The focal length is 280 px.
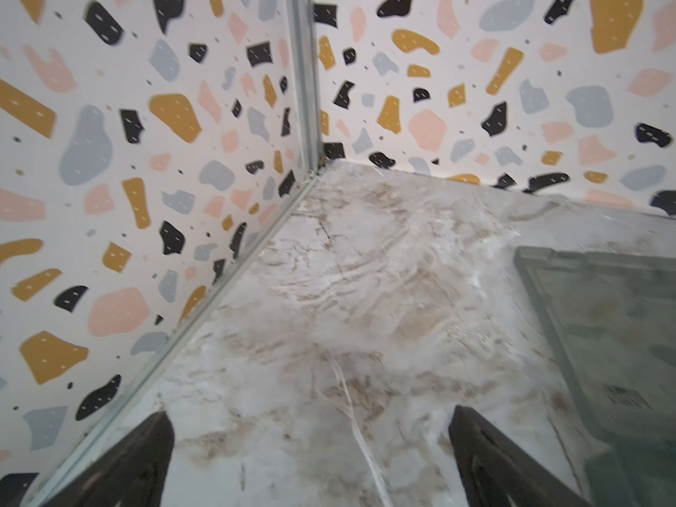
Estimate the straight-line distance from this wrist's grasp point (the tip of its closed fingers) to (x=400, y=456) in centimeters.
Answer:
16.9

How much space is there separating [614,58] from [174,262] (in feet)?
1.81

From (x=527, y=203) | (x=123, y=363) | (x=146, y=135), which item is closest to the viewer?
(x=146, y=135)

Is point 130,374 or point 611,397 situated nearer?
point 611,397

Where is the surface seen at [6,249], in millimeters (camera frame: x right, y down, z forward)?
(-252, -3, 193)

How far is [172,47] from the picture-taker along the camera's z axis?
27.9 cm

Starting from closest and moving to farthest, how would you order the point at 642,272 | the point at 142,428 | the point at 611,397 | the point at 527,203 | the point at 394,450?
the point at 142,428
the point at 394,450
the point at 611,397
the point at 642,272
the point at 527,203

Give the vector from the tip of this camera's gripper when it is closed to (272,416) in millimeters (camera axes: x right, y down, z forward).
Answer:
(-48, 79, 149)

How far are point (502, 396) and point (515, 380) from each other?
0.02 m

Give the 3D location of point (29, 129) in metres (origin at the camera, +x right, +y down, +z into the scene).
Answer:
(-0.229, -0.086, 0.194)

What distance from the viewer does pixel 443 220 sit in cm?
41.0

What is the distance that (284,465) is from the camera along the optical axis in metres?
0.21

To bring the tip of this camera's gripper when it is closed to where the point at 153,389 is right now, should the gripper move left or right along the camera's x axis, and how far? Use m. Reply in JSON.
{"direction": "left", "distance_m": 0.171}

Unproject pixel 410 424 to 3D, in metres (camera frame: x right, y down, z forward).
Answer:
(0.059, 0.133, 0.236)

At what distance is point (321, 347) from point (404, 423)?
0.317ft

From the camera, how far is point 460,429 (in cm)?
8.8

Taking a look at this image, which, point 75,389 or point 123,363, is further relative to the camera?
point 123,363

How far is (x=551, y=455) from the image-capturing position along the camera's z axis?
0.22 m

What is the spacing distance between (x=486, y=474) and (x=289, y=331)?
23.9 cm

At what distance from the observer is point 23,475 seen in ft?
0.74

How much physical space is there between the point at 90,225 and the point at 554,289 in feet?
1.54

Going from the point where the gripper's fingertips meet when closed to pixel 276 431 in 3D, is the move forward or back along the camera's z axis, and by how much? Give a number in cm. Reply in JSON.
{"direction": "forward", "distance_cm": 14.0}

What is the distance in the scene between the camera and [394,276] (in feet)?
1.13

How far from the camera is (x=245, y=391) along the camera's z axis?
25.4cm

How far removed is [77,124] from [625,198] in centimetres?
64.5

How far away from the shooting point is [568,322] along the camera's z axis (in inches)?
11.76

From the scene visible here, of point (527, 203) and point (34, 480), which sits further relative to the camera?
point (527, 203)
